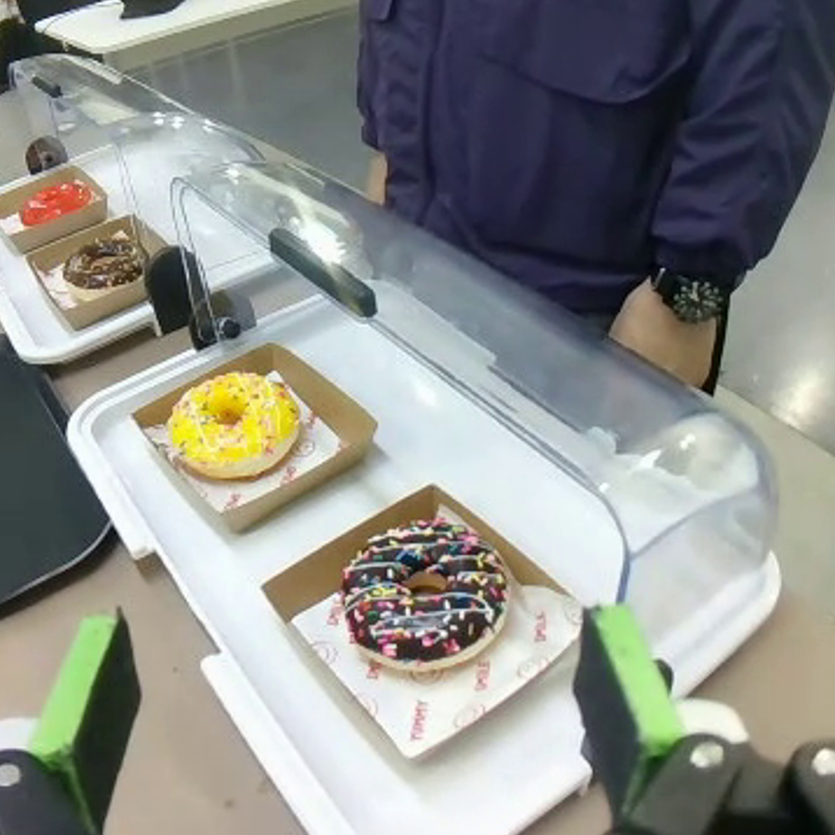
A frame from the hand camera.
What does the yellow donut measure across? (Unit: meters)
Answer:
0.094m
